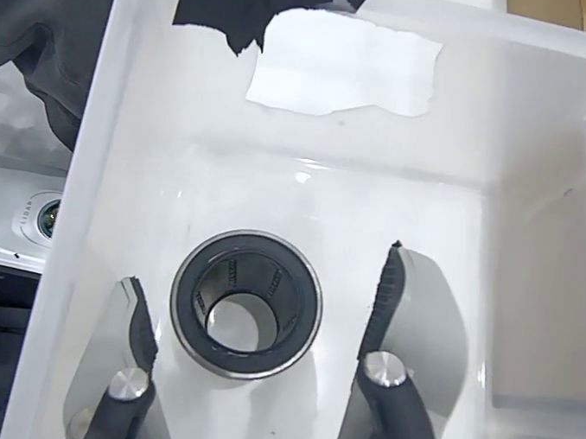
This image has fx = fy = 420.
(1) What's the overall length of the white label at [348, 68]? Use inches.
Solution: Probably 2.8 inches.
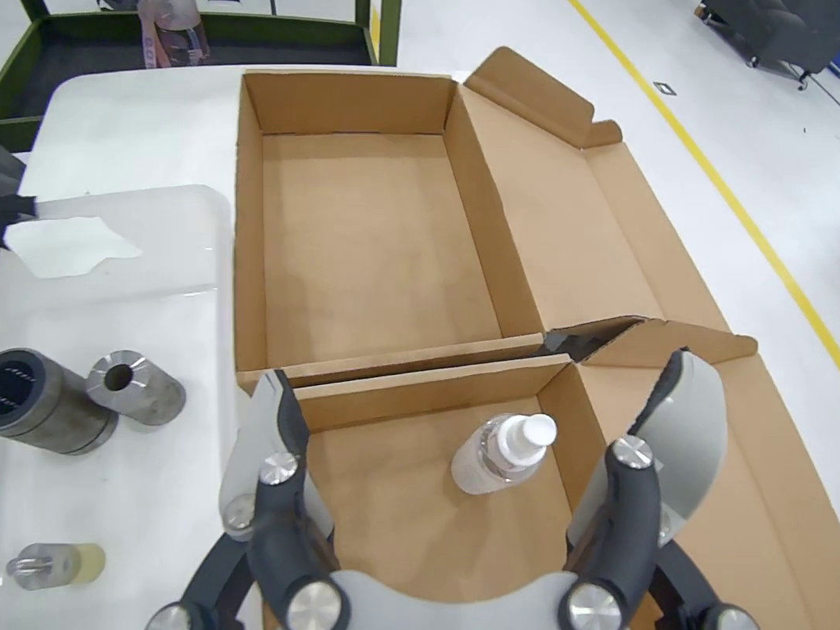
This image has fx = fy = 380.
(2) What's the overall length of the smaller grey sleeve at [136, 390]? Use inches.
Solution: Probably 2.3 inches.
